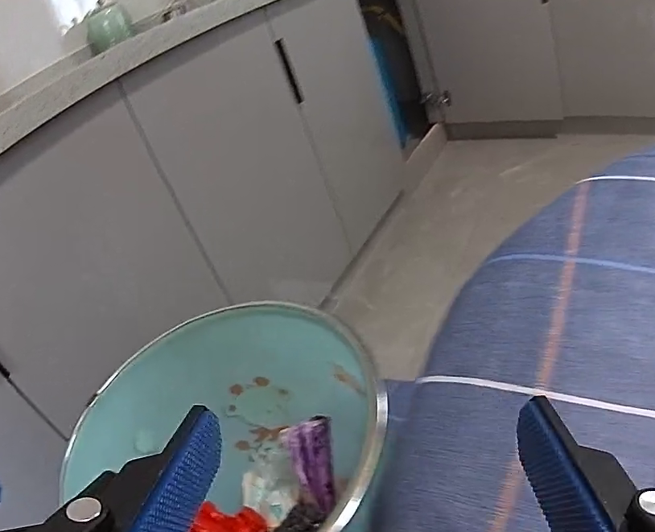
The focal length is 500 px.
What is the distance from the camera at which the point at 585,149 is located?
4.991 ft

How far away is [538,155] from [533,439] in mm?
1680

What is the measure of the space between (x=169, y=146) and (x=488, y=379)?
2.315 feet

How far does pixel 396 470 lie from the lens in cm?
19.9

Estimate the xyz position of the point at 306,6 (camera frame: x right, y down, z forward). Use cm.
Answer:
(-5.7, -59.7, 103.9)

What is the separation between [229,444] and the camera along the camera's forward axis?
0.413 m

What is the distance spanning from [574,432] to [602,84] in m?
1.639

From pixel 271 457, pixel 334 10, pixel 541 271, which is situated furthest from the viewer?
pixel 334 10

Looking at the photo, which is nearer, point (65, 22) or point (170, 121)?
point (170, 121)

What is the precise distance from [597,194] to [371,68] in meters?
1.134

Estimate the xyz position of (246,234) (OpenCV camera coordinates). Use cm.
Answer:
(-15.7, -6.1, 95.8)

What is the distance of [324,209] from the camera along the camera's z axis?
3.857ft

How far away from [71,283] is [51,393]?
0.162m

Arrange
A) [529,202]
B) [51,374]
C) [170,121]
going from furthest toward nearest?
[529,202]
[170,121]
[51,374]

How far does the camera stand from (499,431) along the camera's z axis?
18.9 cm

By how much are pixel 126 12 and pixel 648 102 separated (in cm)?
164.0

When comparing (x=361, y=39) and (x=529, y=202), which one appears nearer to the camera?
(x=361, y=39)

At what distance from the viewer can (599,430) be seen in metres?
0.173

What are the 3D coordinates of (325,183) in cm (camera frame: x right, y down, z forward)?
(-0.6, -19.4, 116.7)

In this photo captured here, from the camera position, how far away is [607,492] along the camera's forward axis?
0.235 ft

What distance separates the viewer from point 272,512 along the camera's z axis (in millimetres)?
379

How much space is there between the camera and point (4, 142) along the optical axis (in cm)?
52.4

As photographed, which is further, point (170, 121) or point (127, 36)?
point (127, 36)
